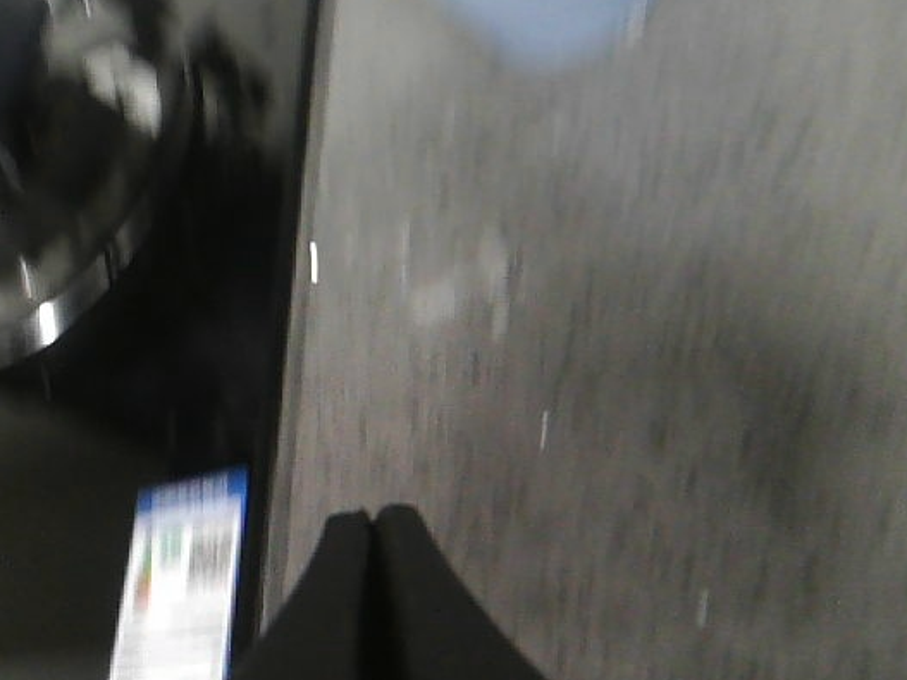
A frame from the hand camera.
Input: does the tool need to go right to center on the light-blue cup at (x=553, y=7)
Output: yep
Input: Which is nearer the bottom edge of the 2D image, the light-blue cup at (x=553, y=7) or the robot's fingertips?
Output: The robot's fingertips.
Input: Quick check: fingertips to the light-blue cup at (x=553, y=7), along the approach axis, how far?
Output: Approx. 13.8 centimetres.
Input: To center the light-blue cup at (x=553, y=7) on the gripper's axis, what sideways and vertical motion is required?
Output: Right: 4.7 centimetres, up: 7.5 centimetres.
